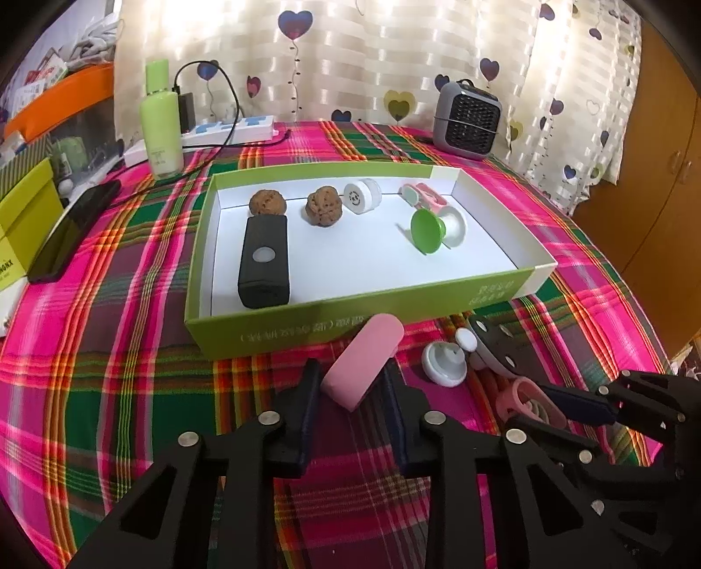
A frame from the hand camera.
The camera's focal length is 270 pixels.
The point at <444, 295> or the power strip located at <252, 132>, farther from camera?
The power strip located at <252, 132>.

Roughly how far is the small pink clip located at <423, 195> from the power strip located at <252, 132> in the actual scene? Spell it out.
Two hundred seventy-two millimetres.

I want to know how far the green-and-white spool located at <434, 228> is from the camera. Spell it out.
One hundred seventy-six millimetres.

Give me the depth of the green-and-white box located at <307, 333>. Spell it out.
One hundred twenty-four millimetres.

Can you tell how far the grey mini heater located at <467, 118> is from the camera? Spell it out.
Three hundred thirty-four millimetres.

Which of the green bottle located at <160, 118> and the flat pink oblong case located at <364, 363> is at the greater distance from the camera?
The green bottle.

